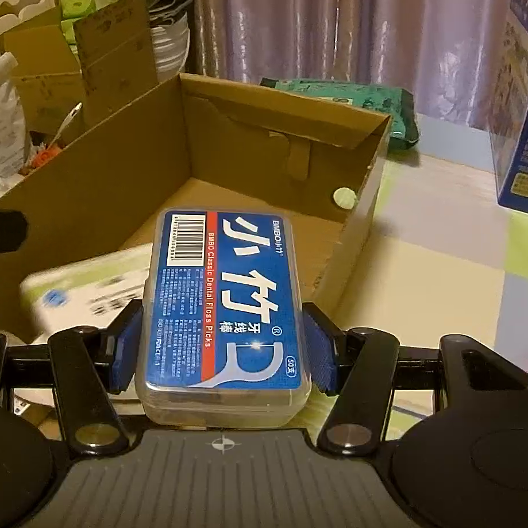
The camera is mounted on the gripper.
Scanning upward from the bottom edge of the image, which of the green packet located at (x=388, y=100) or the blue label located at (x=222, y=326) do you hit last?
the green packet
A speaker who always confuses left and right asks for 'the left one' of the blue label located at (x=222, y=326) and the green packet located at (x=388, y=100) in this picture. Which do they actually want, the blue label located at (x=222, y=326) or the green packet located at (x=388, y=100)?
the green packet
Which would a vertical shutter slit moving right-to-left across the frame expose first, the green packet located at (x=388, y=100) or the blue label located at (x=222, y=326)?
the green packet
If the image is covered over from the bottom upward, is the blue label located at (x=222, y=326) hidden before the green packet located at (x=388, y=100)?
yes
